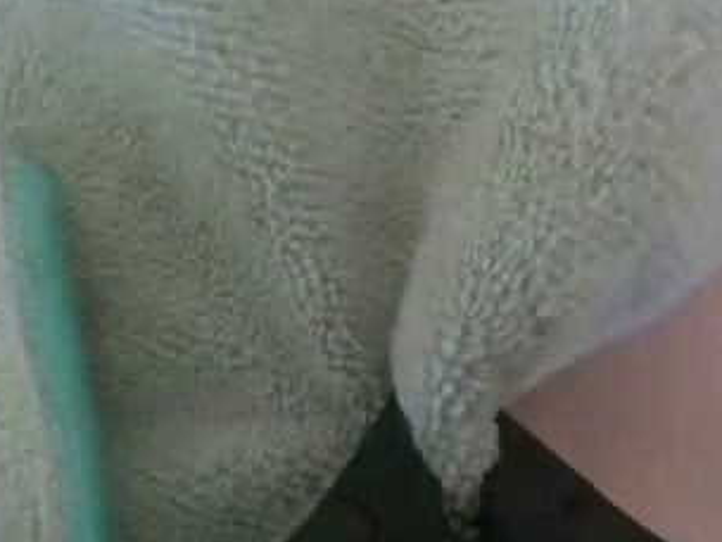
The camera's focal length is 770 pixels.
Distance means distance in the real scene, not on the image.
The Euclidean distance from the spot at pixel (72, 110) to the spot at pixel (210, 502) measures 2.7 inches.
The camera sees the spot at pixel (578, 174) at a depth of 4.1 inches.
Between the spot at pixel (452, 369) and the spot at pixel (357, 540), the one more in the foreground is the spot at pixel (357, 540).
